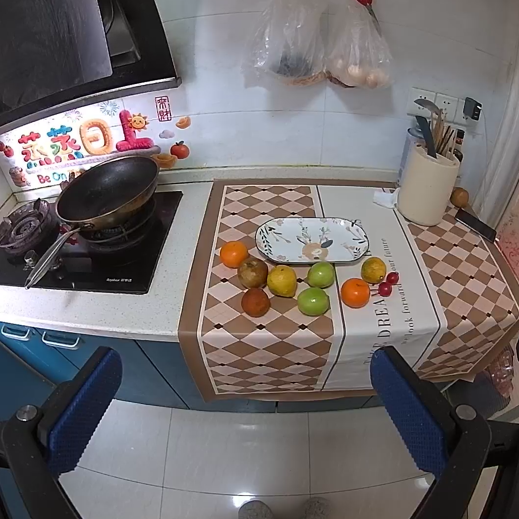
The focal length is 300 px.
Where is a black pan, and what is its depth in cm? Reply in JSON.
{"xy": [105, 195], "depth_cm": 82.4}
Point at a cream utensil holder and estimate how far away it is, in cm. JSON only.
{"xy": [427, 179], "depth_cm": 67.8}
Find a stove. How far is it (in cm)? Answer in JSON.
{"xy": [119, 259], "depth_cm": 73.6}
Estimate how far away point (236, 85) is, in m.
0.745
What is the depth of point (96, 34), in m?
0.438
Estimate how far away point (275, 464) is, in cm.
101.3
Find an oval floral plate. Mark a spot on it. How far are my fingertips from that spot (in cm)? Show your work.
Where the fingertips would meet: at (245, 338), depth: about 13.1 cm
Oval floral plate: at (293, 239), depth: about 74.7 cm
Ahead = object depth - fingertip depth = 74.7 - 13.1 = 61.6 cm
Right of the fingertips: about 12.0 cm
Down from the fingertips: about -8.5 cm
Distance = sqrt(ahead^2 + right^2 + down^2) = sqrt(61.6^2 + 12.0^2 + (-8.5)^2) = 63.3 cm
